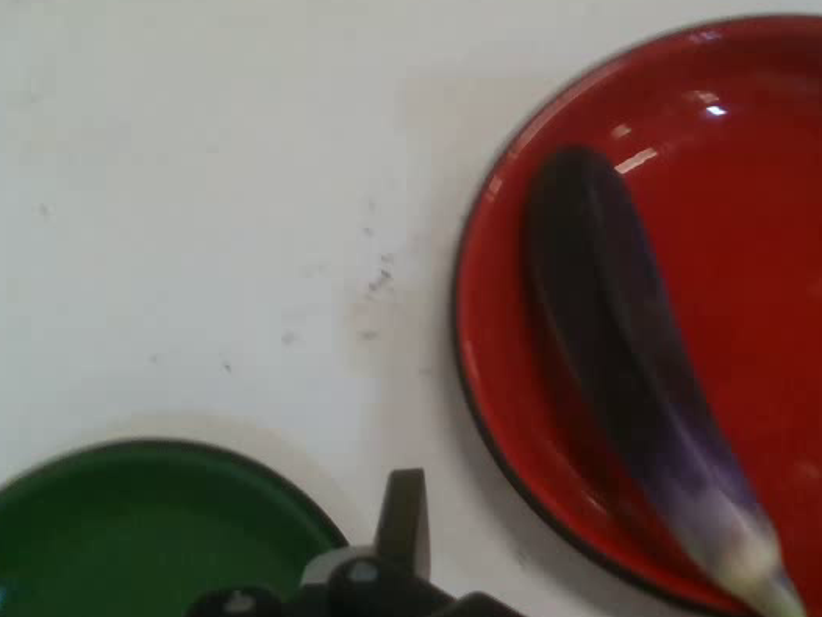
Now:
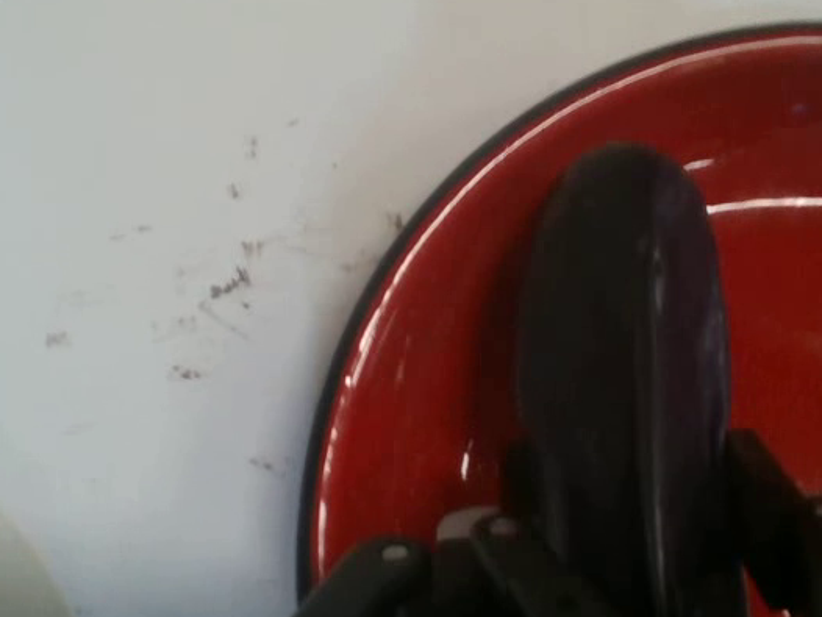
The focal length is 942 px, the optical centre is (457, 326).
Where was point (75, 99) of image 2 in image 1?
[264, 207]
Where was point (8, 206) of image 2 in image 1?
[242, 275]
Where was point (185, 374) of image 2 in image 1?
[367, 334]
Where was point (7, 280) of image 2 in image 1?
[252, 314]
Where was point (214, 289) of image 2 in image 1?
[371, 286]
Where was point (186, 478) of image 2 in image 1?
[384, 390]
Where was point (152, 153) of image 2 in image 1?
[316, 223]
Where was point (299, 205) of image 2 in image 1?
[407, 226]
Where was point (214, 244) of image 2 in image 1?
[365, 261]
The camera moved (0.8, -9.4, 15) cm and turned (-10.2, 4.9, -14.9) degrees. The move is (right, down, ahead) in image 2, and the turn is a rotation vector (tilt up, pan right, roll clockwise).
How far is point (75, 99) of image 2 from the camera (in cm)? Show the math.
In image 1: (264, 207)
Lens distortion: small
With the camera's turn undone = (264, 207) rotated by (10.2, -4.9, 14.9) degrees = (231, -32)
Parallax in x = 231 - 75 = 156 px
Pixels from centre = 231 - 457 = -226 px
Depth = (focal length * move right - pixels from centre * move ahead) / parallax = (942 * 0.8 - (-226) * 15) / 156 = (753.6 - (-3390)) / 156 = 4143.6 / 156 = 26.6 cm
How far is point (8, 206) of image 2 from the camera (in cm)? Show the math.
In image 1: (242, 275)
Lens distortion: small
With the camera's turn undone = (242, 275) rotated by (10.2, -4.9, 14.9) degrees = (192, 34)
Parallax in x = 192 - 8 = 184 px
Pixels from centre = 192 - 457 = -265 px
Depth = (focal length * move right - pixels from centre * move ahead) / parallax = (942 * 0.8 - (-265) * 15) / 184 = (753.6 - (-3975)) / 184 = 4728.6 / 184 = 25.7 cm
